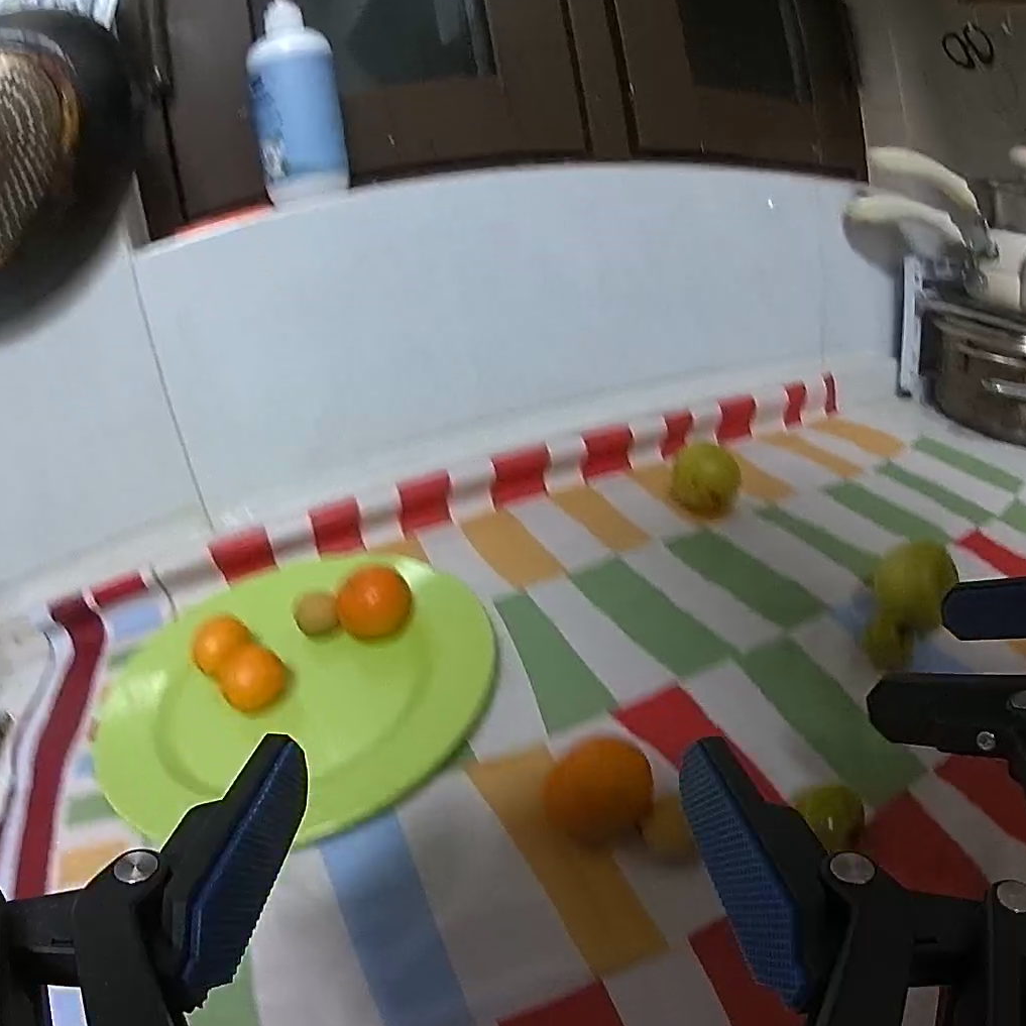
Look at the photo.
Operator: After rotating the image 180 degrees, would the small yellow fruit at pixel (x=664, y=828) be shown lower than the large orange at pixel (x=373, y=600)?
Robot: No.
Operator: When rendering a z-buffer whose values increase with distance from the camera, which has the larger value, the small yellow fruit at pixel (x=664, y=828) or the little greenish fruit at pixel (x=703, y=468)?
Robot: The little greenish fruit.
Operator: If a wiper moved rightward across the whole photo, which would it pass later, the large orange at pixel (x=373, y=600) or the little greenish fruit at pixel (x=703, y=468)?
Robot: The little greenish fruit.
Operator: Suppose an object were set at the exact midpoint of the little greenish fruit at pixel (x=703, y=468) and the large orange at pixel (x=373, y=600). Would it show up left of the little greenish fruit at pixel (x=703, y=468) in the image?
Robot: Yes.
